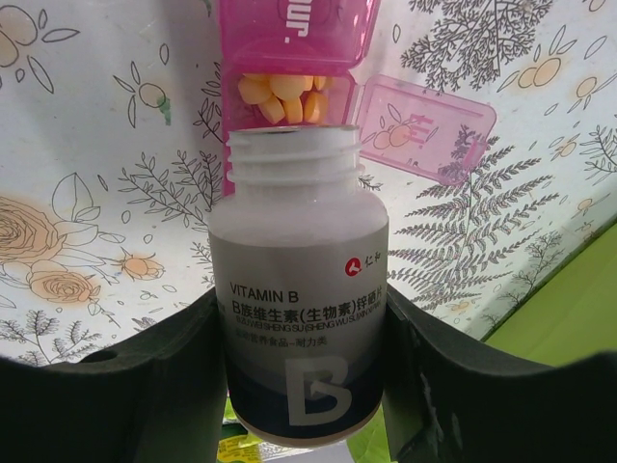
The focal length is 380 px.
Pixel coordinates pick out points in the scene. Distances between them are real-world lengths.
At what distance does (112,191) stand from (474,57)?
0.144m

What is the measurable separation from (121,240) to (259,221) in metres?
0.105

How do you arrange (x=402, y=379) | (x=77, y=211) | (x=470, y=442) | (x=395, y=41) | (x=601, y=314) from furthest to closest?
(x=601, y=314), (x=77, y=211), (x=395, y=41), (x=402, y=379), (x=470, y=442)

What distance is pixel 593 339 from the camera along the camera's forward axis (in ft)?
0.736

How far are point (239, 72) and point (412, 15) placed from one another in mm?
60

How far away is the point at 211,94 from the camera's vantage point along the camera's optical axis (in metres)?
0.125

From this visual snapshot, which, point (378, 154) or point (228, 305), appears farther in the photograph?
point (378, 154)

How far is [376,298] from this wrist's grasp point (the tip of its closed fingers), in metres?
0.052

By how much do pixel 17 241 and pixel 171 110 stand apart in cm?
9.1

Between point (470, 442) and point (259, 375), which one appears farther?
point (259, 375)

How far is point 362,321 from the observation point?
9.9cm

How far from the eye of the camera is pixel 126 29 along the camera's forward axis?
106 mm

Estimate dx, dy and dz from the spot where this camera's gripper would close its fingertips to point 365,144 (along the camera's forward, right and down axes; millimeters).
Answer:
(4, 24, -56)

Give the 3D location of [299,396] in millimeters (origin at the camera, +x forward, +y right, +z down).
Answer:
(99, -2, 42)

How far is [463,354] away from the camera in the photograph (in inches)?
2.91

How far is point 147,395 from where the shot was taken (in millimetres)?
64

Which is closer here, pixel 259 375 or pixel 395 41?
pixel 259 375

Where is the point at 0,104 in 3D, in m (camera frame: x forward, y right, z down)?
(0.115, -0.094, -0.040)

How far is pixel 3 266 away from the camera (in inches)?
6.44

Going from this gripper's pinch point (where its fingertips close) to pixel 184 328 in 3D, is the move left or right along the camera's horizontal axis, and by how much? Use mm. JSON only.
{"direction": "left", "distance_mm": 29}

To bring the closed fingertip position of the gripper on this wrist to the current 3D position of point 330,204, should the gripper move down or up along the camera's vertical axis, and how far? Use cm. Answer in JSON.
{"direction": "up", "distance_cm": 2.7}

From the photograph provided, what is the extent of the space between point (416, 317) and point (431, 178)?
0.095 metres

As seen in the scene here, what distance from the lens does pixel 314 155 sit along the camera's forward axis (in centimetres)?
8.6

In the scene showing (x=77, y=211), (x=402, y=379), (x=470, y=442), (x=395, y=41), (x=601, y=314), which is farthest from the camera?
(x=601, y=314)

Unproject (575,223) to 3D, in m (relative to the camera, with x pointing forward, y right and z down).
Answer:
(0.229, 0.162, -0.008)

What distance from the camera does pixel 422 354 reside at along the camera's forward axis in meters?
0.080

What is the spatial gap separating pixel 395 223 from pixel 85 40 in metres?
0.148
